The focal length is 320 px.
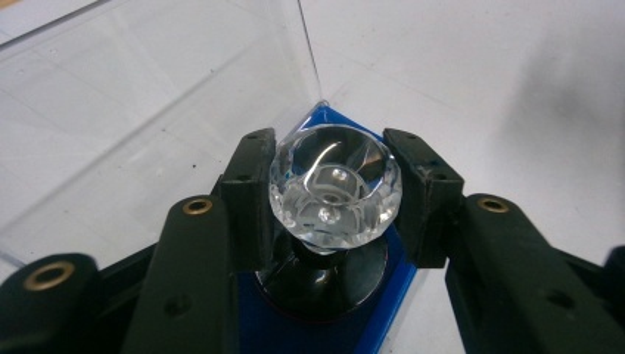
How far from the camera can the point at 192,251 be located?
0.199 feet

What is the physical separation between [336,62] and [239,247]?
6.88 inches

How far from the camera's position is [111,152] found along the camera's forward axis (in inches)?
6.50

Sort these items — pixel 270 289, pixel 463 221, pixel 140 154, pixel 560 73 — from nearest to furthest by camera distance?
pixel 463 221
pixel 270 289
pixel 140 154
pixel 560 73

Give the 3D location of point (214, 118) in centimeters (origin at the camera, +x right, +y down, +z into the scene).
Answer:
(-5.7, -3.4, 18.5)

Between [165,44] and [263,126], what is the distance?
0.10 m

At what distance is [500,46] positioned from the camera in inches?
10.07

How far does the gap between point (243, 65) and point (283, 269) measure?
151 mm

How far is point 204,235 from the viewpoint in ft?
0.21

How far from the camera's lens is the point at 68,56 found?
0.646 feet

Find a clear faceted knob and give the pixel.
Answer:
(335, 189)

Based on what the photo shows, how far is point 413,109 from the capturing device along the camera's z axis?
0.678ft

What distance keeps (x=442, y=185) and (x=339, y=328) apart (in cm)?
7.2

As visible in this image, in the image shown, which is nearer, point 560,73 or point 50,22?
point 50,22

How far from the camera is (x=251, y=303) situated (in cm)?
11.6

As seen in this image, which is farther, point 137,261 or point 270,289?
point 270,289

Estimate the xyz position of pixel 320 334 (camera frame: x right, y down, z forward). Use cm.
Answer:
(0.3, 5.5, 11.3)

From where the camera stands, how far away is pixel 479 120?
0.685 ft
